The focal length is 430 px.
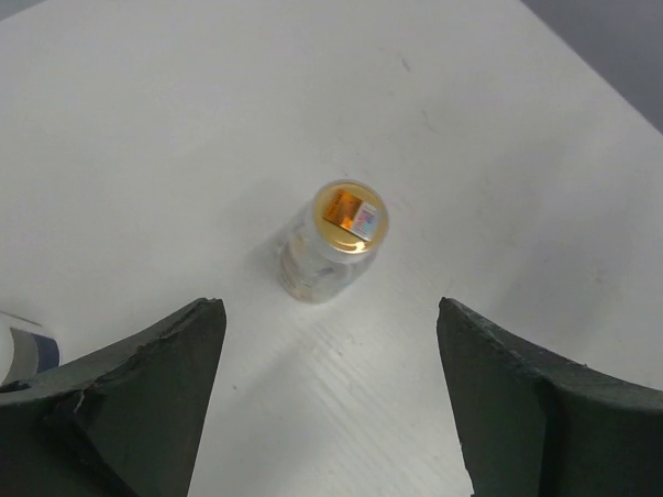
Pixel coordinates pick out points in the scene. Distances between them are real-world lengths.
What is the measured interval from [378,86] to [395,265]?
148 mm

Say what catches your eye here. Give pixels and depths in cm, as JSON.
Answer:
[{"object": "orange cap", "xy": [333, 245], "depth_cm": 19.6}]

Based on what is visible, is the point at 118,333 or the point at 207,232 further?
the point at 207,232

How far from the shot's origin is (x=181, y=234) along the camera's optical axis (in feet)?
0.91

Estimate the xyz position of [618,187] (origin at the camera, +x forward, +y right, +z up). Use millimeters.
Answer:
(371, 247, 52)

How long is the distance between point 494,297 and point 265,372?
0.17 m

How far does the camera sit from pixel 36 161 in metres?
0.27

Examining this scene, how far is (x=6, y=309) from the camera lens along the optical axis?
0.24 meters

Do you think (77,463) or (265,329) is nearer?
(77,463)

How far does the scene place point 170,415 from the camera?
3.98 inches

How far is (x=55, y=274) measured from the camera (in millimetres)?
253

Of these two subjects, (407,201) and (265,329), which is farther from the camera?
(407,201)

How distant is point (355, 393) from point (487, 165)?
0.21m

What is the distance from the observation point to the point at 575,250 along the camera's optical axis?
34.2 centimetres

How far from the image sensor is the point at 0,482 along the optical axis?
0.178 ft

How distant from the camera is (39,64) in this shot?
0.948 feet

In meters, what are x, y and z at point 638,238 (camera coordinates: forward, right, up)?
(0.360, 0.257, 0.009)

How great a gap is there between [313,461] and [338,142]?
0.713ft
